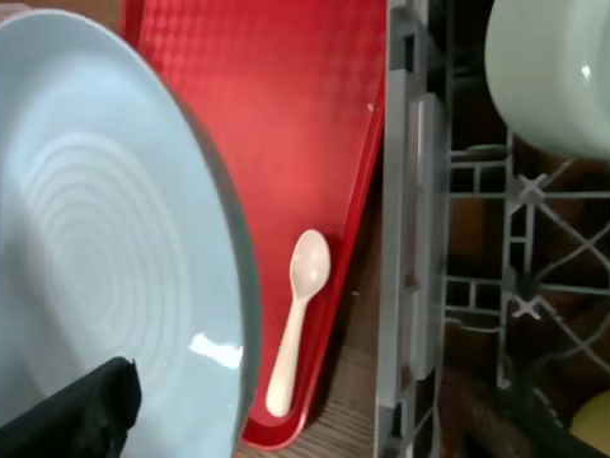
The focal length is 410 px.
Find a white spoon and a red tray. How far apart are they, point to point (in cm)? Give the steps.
White spoon: at (309, 269), depth: about 31.7 cm
Red tray: at (270, 64), depth: about 34.3 cm
Difference in the image plane: about 17.1 cm
Depth difference = 34.3 - 31.7 = 2.6 cm
Total distance = sqrt(difference in the image plane^2 + depth difference^2) = sqrt(17.1^2 + 2.6^2) = 17.3 cm
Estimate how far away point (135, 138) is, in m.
0.144
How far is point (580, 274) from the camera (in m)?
0.228
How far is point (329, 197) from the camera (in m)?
0.317
